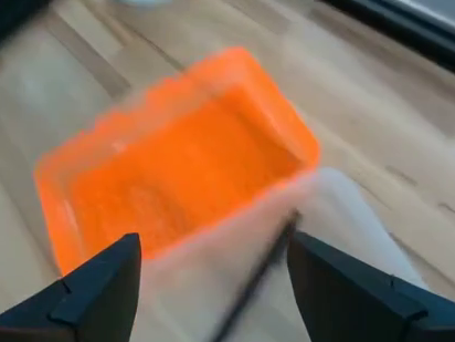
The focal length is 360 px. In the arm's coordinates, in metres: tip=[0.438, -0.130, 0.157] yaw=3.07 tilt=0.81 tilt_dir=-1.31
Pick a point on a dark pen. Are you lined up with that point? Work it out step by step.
Dark pen: pixel (245, 291)
Where the gripper would land if lowered vertically: (279, 301)
Error right in the image ≈ -0.023 m
Error up in the image ≈ 0.007 m
Image right, in the arm's axes = (cos(yaw), sin(yaw)) = (cos(3.07), sin(3.07)) = (-0.997, 0.072)
Image up, in the arm's axes = (-sin(yaw), cos(yaw)) = (-0.072, -0.997)
Move = error right · image right + error up · image up = -0.023 · (-0.997, 0.072) + 0.007 · (-0.072, -0.997) = (0.022, -0.009) m
Goal = tip + move = (0.438, -0.130) + (0.022, -0.009) = (0.460, -0.139) m
Length of the move = √(0.022² + (-0.009)²) = 0.024 m
Lined up (within 0.02 m)? 0.024 ≥ 0.02, so no
